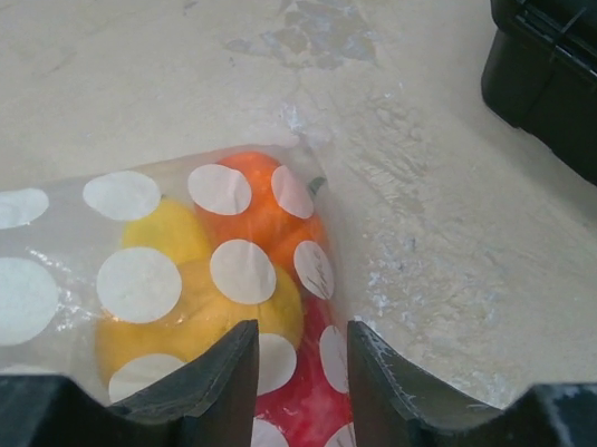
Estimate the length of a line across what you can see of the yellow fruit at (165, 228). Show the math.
Real size ≈ 2.9 cm
Endpoints: (136, 220), (208, 241)
Size in pixels = √((208 - 136)² + (241 - 220)²) = 75 px
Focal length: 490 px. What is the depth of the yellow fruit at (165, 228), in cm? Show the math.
Depth = focal length · real size / size in pixels = 490 · 2.9 / 75 = 18.9 cm
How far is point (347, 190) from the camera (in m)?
0.326
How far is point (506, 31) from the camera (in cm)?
25.5
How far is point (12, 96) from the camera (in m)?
0.372
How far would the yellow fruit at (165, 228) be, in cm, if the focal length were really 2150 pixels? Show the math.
Depth = focal length · real size / size in pixels = 2150 · 2.9 / 75 = 83.1 cm
